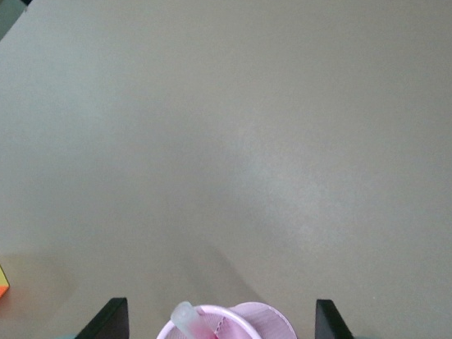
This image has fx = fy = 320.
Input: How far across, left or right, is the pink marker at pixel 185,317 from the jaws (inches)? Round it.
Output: 1 in to the left
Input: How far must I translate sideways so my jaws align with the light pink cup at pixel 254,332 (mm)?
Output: 18 mm to the right
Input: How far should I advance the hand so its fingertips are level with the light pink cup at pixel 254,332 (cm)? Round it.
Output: 3 cm
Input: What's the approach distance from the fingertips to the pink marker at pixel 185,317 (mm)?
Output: 30 mm
